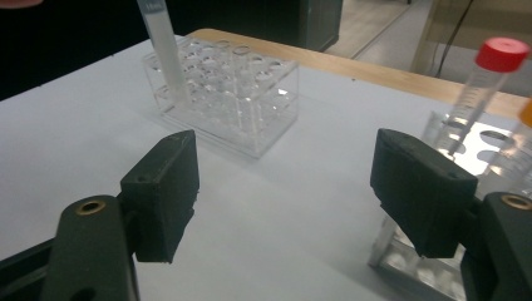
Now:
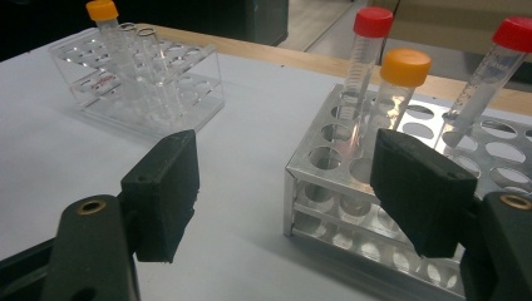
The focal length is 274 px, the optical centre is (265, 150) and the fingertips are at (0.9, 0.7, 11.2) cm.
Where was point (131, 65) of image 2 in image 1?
[218, 78]
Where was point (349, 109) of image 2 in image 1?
[449, 142]
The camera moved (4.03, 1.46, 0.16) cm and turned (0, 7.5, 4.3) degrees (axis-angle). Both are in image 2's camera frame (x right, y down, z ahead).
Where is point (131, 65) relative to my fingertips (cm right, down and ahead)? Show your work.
Same point in image 1: (218, 78)
Lens distortion: small
Corrected for the turn = (218, 78) rotated by (0, -7.5, -4.3) degrees = (175, 81)
Shift in x = 175 - 131 = 44 px
Pixels from centre = 175 - 265 = -90 px
Depth = (focal length * move right - pixels from centre * move ahead) / shift = (274 * 4.03 - (-90) * 0.16) / 44 = (1104.22 - (-14.4)) / 44 = 1118.62 / 44 = 25.4 cm
Right of the camera ~ -12.6 cm
Down from the camera ~ -8.0 cm
Offset = (right, down, depth) - fingertips = (-12.6, -8.0, 25.4) - (0.9, 0.7, 11.2) = (-13.5, -8.7, 14.2) cm
Between the fingers? no
